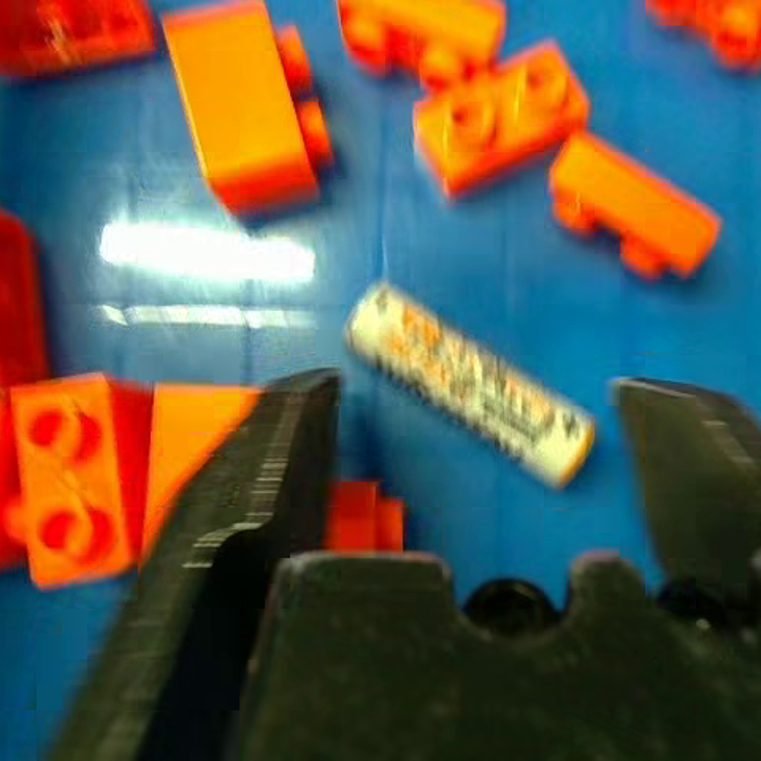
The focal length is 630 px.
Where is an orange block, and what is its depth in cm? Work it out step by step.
Location: (503, 118)
Edge pixels: (425, 156), (577, 80)
Span in the image = sqrt((577 - 425)**2 + (156 - 80)**2) = 170 px
True span ~ 3.5 cm
Depth = focal length * true span / span in the image = 630 * 3.5 / 170 = 13.0 cm
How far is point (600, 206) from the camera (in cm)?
11.9
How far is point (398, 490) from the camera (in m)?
0.12
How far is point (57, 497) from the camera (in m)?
0.10
